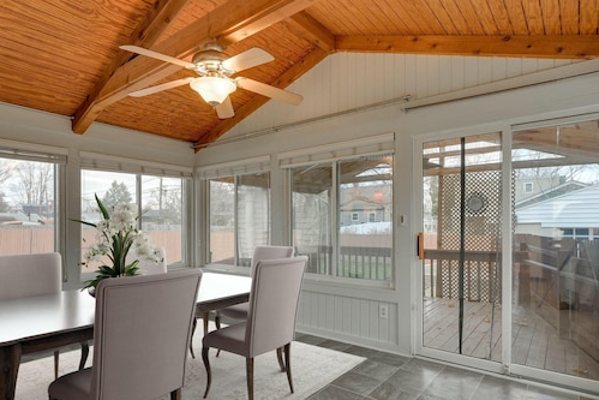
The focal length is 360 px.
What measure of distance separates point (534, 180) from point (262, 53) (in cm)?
230

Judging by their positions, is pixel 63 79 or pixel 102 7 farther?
pixel 63 79

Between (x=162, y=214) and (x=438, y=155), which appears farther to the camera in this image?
(x=162, y=214)

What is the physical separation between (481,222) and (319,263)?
1.78 m

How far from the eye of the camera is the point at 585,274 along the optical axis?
2640 mm

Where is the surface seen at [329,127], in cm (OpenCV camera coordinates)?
(33, -79, 402)

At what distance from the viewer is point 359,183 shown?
3852 mm

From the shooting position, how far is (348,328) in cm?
372

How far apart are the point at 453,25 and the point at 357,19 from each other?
0.85 meters

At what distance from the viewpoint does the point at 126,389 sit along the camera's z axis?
1654 mm

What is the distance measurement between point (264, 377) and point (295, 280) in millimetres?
935

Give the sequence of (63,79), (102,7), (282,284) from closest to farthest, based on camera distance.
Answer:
(282,284) < (102,7) < (63,79)

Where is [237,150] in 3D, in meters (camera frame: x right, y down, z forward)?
(-0.85, -0.67, 5.00)

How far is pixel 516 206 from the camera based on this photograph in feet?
9.51

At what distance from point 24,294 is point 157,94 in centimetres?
254

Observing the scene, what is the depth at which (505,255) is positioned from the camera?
2882 millimetres

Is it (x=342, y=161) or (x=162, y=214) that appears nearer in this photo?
(x=342, y=161)

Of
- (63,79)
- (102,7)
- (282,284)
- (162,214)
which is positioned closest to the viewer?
(282,284)

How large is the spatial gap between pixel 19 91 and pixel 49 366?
2.68 metres

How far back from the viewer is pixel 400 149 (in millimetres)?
3477

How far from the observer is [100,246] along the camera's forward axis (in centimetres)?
225

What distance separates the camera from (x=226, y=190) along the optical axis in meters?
5.26

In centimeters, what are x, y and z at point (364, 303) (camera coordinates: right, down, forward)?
(66, 106, 363)
